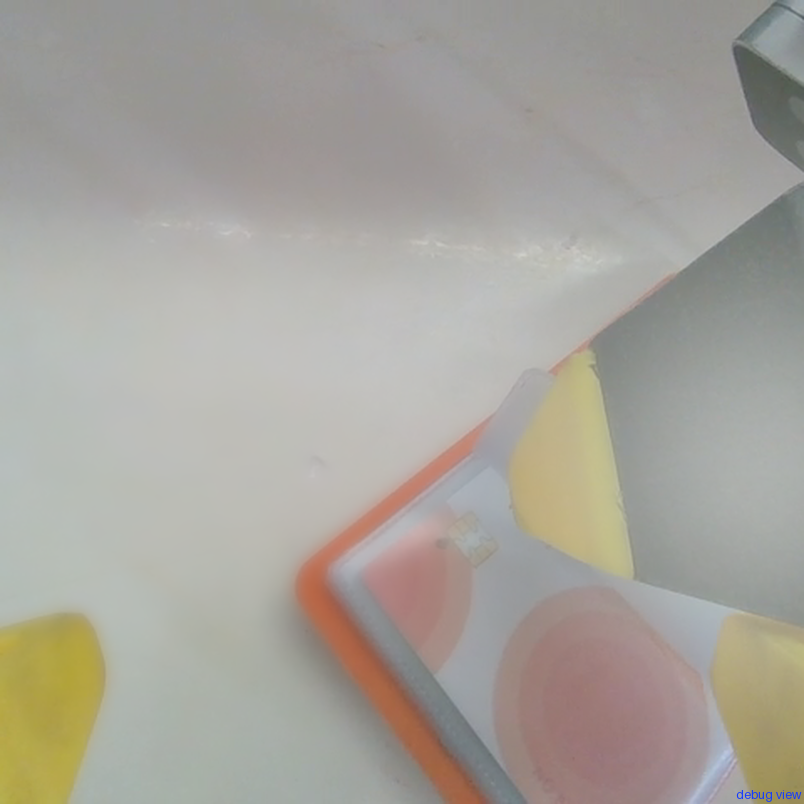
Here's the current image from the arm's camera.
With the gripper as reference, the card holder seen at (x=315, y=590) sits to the left.
